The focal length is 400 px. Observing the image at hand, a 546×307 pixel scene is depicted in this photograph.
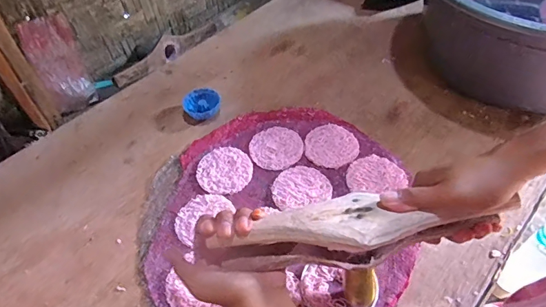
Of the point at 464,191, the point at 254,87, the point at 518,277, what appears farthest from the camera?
the point at 518,277

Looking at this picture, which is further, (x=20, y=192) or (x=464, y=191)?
(x=20, y=192)

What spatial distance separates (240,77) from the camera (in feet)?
2.410

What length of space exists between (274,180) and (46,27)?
539 mm

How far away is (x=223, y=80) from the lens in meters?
0.734

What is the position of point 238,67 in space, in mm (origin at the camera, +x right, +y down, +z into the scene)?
(-66, -165, 755)

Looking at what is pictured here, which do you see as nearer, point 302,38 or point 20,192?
point 20,192

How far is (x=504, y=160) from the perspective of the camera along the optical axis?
0.351 m

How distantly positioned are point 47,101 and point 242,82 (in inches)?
14.72

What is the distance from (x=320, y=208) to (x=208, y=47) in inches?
20.76

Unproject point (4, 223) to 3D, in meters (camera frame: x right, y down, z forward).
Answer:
(-0.374, 0.097, 0.559)

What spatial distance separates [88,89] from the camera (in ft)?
2.710

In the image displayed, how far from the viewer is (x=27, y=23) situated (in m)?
0.721

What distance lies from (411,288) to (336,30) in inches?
21.62

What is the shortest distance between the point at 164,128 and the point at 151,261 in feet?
0.783

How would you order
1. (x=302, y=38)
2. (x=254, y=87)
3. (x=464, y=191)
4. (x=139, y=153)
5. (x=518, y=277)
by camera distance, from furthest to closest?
(x=518, y=277), (x=302, y=38), (x=254, y=87), (x=139, y=153), (x=464, y=191)

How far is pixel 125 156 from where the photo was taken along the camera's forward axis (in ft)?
2.053

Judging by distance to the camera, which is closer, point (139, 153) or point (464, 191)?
point (464, 191)

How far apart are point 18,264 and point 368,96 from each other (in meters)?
0.573

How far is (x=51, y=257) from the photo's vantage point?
519 mm

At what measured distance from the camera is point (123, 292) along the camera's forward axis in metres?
0.480

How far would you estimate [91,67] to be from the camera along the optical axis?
845 mm

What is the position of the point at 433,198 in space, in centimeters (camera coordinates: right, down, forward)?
(14.4, 4.0, 35.6)
